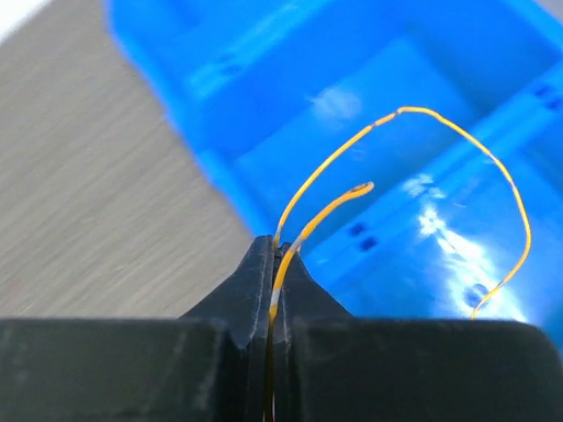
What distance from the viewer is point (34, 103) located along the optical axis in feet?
1.532

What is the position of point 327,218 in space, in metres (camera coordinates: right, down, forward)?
(0.040, 0.006, 0.371)

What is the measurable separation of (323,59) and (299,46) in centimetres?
4.0

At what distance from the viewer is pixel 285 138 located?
0.390 metres

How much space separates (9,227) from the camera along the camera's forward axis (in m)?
0.443

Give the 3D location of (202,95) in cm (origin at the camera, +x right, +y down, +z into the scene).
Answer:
(-5.5, -8.0, 29.5)

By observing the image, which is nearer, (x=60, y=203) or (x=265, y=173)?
(x=265, y=173)

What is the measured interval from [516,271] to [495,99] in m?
0.135

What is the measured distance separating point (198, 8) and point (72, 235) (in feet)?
0.845

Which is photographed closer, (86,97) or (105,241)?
(105,241)

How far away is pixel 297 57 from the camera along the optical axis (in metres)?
0.320

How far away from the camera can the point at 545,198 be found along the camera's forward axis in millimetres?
333

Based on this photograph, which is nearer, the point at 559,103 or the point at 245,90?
the point at 559,103

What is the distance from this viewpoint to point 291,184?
0.381 metres

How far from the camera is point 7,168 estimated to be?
45.8 centimetres

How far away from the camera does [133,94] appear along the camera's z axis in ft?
1.443

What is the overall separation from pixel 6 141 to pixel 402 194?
17.16 inches
